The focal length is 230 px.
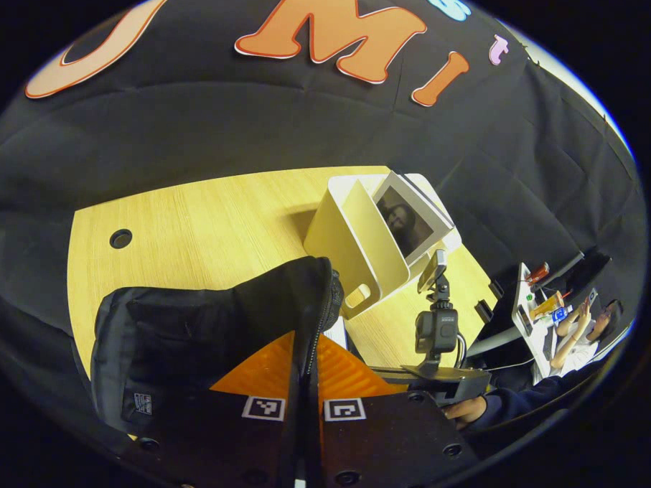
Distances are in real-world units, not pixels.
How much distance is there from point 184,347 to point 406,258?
1.344ft

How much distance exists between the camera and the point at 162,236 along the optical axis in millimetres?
378

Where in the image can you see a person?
(584,328)

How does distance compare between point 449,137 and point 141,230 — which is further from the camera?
point 449,137

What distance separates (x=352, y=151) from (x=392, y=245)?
1.498 ft

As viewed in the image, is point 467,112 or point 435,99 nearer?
point 435,99

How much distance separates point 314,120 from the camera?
1.624 feet

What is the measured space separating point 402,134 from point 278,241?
0.620 m

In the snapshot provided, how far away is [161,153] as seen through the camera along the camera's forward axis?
0.358 metres

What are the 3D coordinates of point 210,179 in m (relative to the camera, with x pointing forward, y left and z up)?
(0.519, 0.294, 0.192)

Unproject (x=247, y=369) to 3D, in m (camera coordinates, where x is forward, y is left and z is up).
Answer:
(0.087, 0.035, -0.066)

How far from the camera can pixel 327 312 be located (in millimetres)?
139

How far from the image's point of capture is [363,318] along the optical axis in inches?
17.22

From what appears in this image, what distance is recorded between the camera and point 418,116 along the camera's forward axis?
62.5 cm

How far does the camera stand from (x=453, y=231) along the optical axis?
525 mm

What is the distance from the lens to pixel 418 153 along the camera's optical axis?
2.890 ft

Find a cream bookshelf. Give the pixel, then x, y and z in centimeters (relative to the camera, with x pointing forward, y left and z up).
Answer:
(358, 249), at (35.0, -5.1, -0.9)

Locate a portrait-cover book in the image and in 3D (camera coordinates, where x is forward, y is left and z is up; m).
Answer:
[408, 221], at (0.398, -0.153, 0.047)

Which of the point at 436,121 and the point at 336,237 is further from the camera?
the point at 436,121

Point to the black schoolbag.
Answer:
(189, 328)

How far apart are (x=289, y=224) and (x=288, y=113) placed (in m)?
0.298
